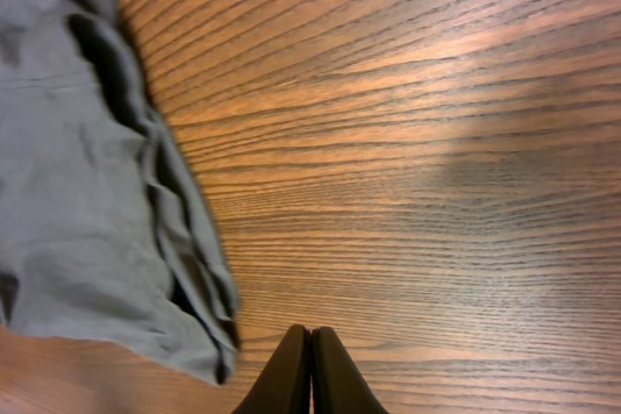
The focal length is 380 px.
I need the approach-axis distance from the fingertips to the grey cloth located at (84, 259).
22.8 cm.
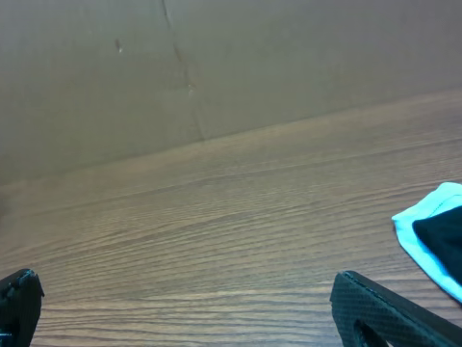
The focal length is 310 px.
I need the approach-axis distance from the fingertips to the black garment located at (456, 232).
14.7 cm.
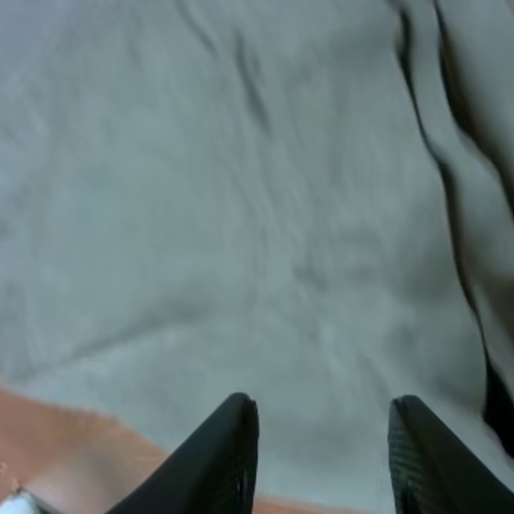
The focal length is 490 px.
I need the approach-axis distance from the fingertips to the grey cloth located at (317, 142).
9.8 cm.
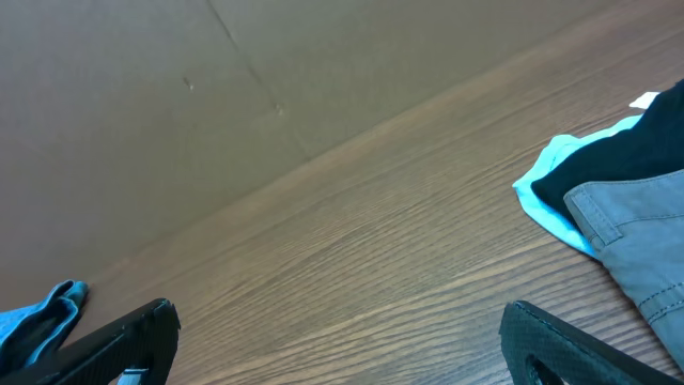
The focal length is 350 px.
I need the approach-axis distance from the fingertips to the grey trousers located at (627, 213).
14.0 cm.
